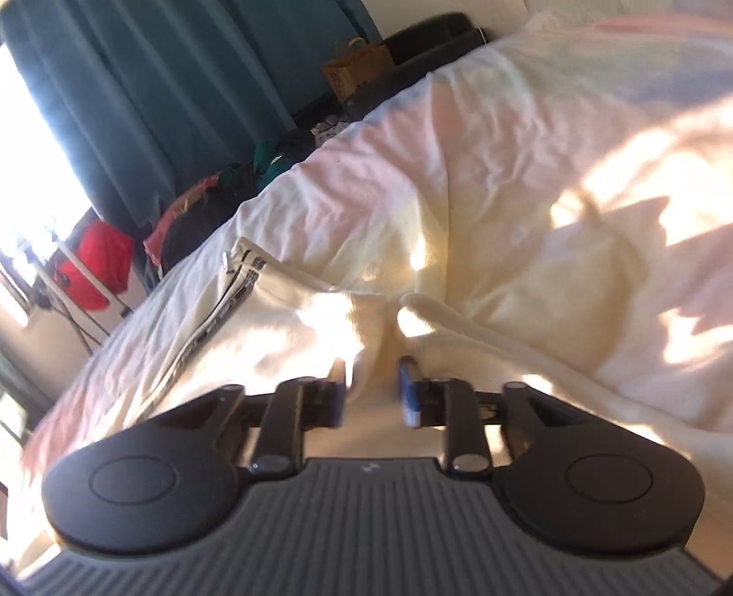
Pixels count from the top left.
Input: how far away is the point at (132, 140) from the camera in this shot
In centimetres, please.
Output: 105.1cm
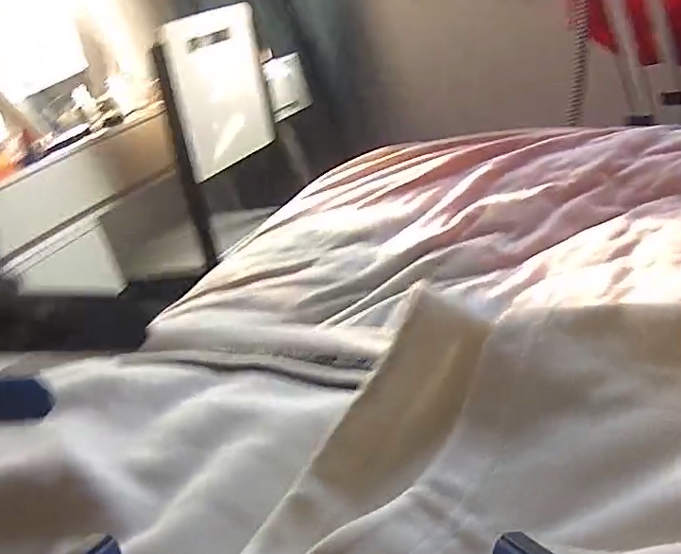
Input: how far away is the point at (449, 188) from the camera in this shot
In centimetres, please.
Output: 65.4cm
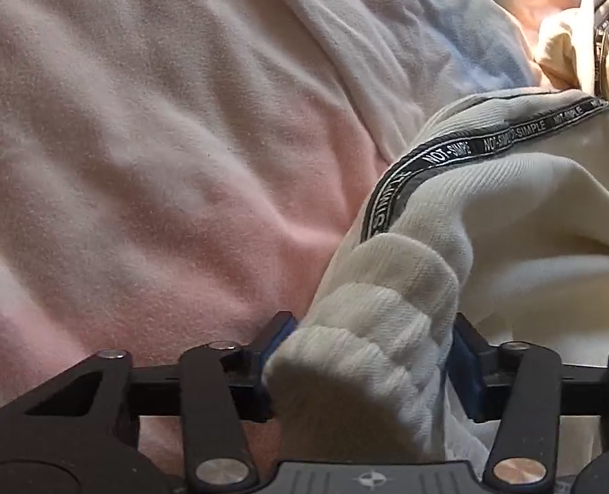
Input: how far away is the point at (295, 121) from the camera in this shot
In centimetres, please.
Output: 20.9cm
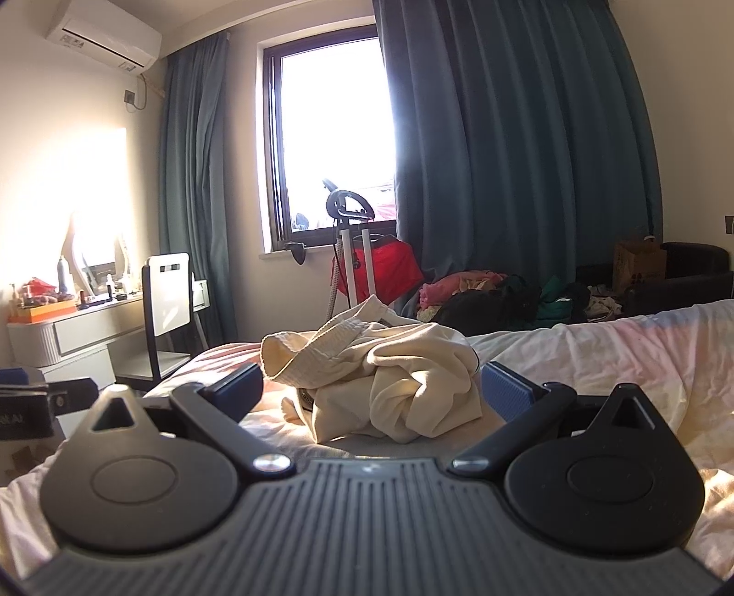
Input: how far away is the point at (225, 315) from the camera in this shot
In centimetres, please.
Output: 192.3cm
